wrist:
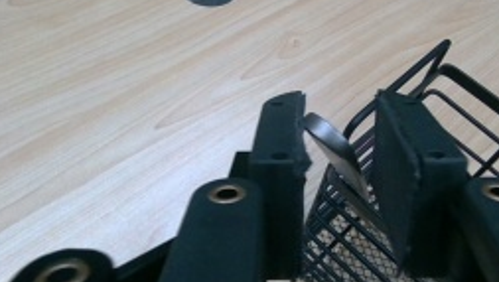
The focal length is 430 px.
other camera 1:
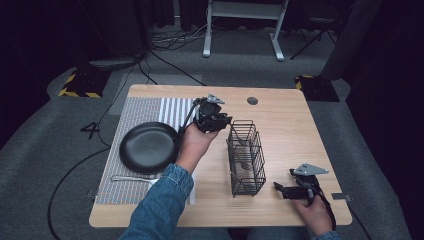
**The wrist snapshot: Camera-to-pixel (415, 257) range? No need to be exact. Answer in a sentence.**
Pixel (415, 257) lies at roughly 82 mm from the camera.

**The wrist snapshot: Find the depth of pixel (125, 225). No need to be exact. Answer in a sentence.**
Pixel (125, 225) appears at a camera distance of 268 mm.

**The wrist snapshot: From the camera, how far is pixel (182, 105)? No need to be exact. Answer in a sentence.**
Measured from the camera, pixel (182, 105) is 320 mm away.

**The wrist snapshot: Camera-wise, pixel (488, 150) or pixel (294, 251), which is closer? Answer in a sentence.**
From the camera's viewpoint, the closer of pixel (488, 150) and pixel (294, 251) is pixel (294, 251).

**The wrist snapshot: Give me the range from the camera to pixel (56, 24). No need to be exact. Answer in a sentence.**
The camera sees pixel (56, 24) at a depth of 360 mm.

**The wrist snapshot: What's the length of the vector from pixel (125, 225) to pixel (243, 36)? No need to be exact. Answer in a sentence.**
Pixel (125, 225) and pixel (243, 36) are 181 mm apart.

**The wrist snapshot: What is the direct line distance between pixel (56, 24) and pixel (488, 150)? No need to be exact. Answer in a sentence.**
The 3D distance between pixel (56, 24) and pixel (488, 150) comes to 353 mm.

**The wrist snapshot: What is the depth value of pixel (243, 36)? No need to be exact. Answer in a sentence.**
The z-distance from the camera to pixel (243, 36) is 363 mm.

